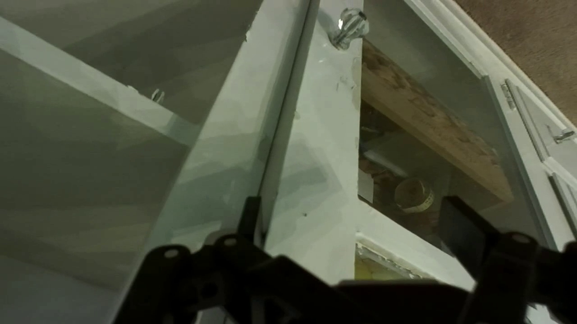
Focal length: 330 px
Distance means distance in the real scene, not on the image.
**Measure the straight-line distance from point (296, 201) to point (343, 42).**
roughly 0.165 m

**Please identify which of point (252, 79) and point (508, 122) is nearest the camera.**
point (252, 79)

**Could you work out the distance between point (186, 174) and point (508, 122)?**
roughly 0.600 m

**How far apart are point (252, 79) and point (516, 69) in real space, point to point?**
roughly 0.778 m

